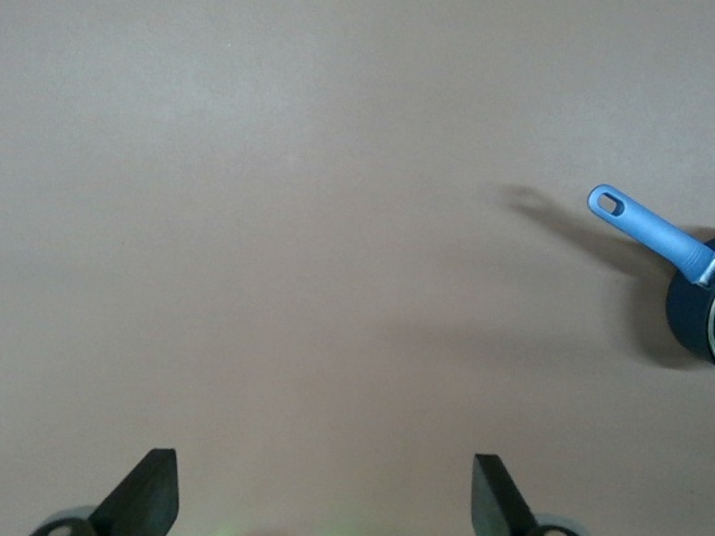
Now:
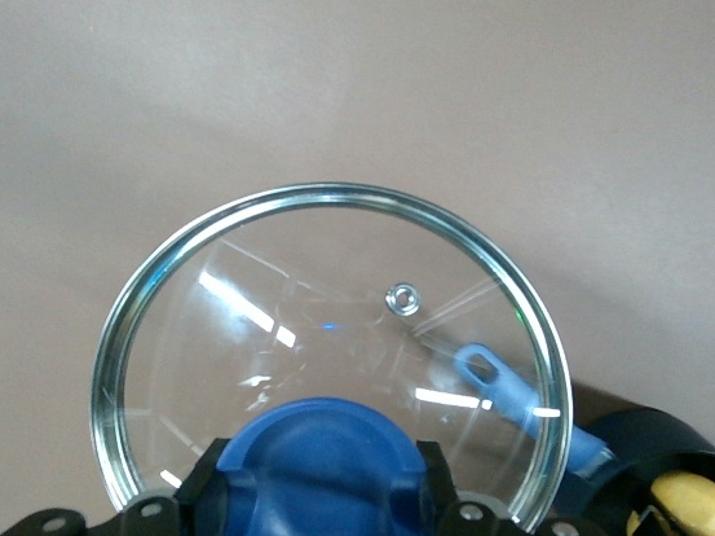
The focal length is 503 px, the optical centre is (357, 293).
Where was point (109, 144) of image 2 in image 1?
[258, 131]
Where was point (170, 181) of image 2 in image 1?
[312, 148]
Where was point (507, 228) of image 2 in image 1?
[587, 111]
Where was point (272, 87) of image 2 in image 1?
[377, 50]
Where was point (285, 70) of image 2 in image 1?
[385, 34]
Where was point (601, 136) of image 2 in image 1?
[645, 16]
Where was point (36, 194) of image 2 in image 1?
[207, 188]
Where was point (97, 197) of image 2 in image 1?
[256, 176]
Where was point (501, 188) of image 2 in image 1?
[574, 81]
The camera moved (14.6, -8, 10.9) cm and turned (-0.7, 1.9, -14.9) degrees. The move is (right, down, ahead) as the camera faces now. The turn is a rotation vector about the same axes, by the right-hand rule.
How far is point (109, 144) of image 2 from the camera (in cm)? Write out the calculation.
Same point in image 1: (258, 131)
Lens distortion: small
Without the rotation = (258, 131) rotated by (0.7, -1.9, 14.9) degrees = (287, 101)
Parallax in x = 287 - 109 = 178 px
Pixels from centre = 287 - 357 = -70 px
Depth = (focal length * move right - pixels from centre * move ahead) / parallax = (503 * 14.6 - (-70) * 10.9) / 178 = (7343.8 - (-763)) / 178 = 8106.8 / 178 = 45.5 cm
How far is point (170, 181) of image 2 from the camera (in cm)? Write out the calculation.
Same point in image 1: (312, 148)
Lens distortion: small
Without the rotation = (312, 148) rotated by (0.7, -1.9, 14.9) degrees = (335, 132)
Parallax in x = 335 - 170 = 165 px
Pixels from centre = 335 - 357 = -22 px
Depth = (focal length * move right - pixels from centre * move ahead) / parallax = (503 * 14.6 - (-22) * 10.9) / 165 = (7343.8 - (-239.8)) / 165 = 7583.6 / 165 = 46.0 cm
